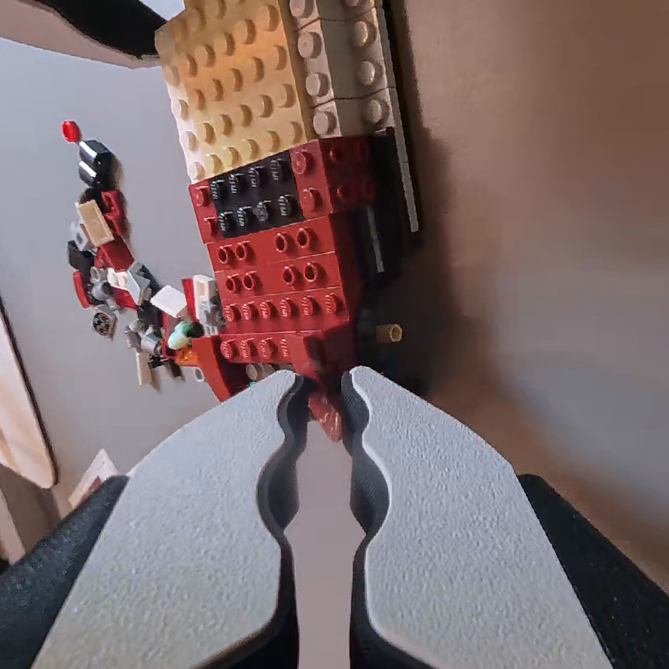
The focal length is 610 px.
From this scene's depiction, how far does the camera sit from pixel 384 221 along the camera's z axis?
15.2 cm

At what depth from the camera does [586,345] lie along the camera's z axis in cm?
13.7

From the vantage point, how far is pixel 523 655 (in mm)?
64

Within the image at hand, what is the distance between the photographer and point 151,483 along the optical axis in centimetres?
9.0

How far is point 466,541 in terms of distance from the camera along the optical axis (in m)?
0.080

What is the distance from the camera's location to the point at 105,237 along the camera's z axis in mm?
251
